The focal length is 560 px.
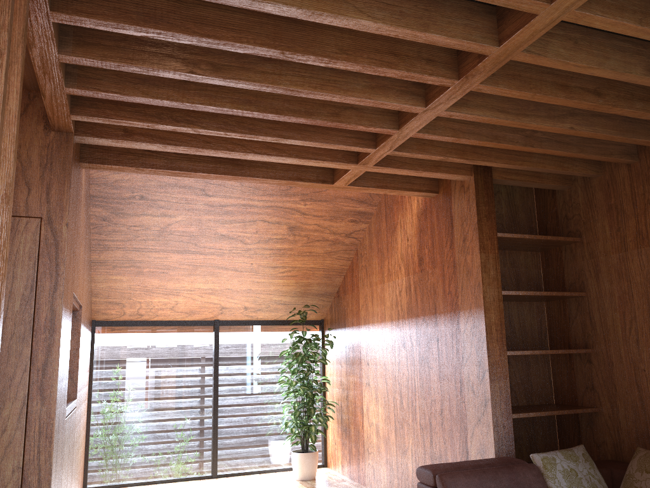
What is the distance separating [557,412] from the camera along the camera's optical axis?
3561 millimetres

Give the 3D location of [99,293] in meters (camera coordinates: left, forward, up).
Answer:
(2.16, 5.19, -0.43)

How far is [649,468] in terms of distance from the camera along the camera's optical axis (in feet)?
9.69

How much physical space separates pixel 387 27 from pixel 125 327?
4.52 meters

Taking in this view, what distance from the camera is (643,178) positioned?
3444mm

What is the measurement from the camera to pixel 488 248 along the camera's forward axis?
11.8 feet

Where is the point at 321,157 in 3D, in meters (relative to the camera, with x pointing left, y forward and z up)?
(0.08, 3.33, 0.53)

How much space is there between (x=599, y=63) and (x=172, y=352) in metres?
4.70

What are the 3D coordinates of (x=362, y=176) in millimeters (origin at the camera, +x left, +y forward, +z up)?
(-193, 3887, 489)

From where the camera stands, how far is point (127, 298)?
532 cm

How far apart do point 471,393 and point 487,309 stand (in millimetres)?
558

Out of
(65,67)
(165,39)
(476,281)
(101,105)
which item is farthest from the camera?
(476,281)

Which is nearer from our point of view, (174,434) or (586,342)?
(586,342)

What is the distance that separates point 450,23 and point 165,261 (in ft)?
12.0

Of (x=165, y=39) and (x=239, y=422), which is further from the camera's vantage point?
(x=239, y=422)

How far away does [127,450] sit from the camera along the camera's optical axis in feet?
17.6

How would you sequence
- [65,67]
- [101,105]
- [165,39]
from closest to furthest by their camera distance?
[165,39] < [65,67] < [101,105]

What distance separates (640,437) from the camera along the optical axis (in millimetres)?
3387

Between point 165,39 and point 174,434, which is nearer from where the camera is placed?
point 165,39

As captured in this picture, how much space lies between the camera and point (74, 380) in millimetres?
3895

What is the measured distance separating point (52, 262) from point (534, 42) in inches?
92.7

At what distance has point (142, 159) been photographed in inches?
133

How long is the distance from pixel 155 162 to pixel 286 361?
2873mm
